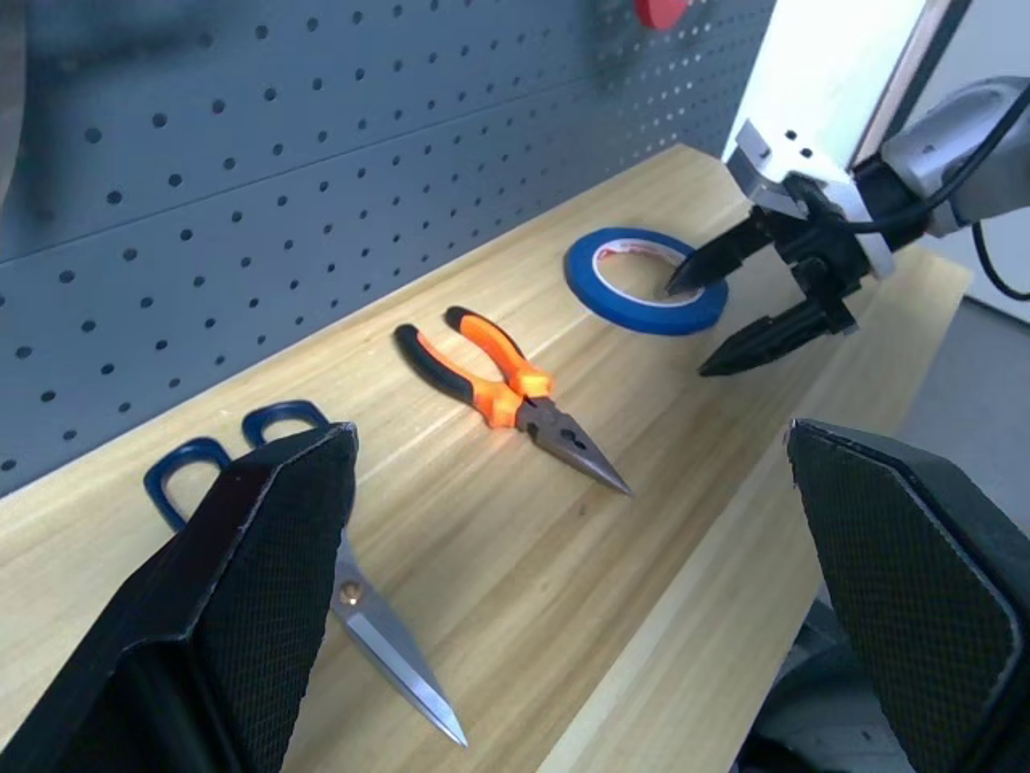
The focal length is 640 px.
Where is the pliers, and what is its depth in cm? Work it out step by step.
Position in the image: (517, 401)
Edge pixels: (502, 427), (542, 370)
Apparent size = sqrt((542 - 502)^2 + (427 - 370)^2) = 70 px
Actual size ≈ 3.8 cm
Distance = focal length * actual size / apparent size = 640 * 3.8 / 70 = 34.7 cm
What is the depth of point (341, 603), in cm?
25.6
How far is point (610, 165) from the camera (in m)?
0.55
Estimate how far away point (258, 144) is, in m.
0.28
